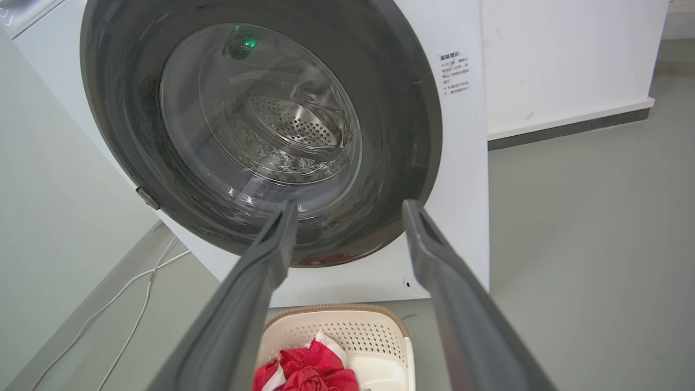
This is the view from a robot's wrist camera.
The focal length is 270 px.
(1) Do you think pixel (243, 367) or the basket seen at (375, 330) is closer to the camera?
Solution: Pixel (243, 367) sits closer.
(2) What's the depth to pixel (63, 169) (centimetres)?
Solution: 99.9 centimetres from the camera.
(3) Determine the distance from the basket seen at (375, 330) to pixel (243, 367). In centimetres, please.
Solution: Straight line: 52.0 centimetres.
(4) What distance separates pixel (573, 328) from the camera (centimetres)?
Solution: 48.2 centimetres.
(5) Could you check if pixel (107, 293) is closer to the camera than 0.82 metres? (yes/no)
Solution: no
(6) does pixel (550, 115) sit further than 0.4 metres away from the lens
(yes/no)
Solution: yes
